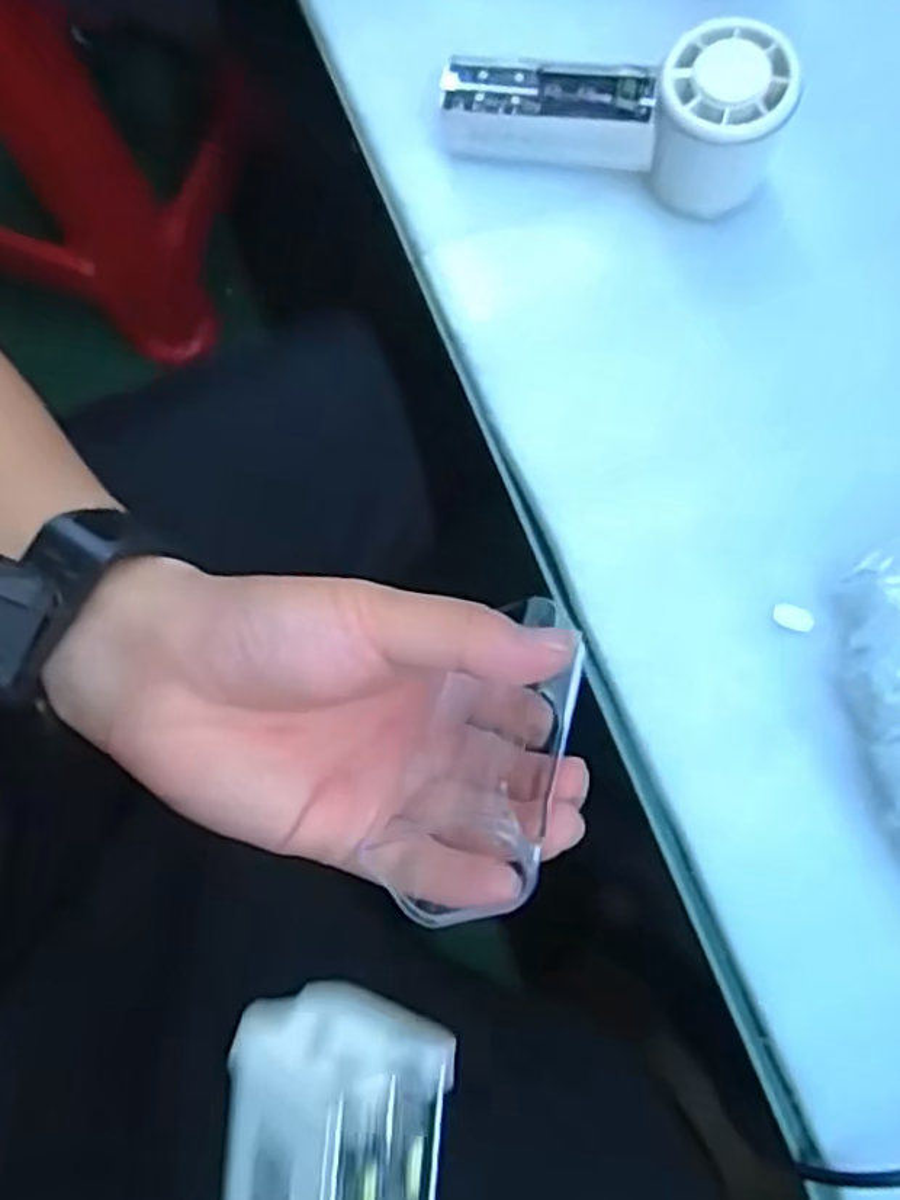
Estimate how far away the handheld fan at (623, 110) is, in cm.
39.2
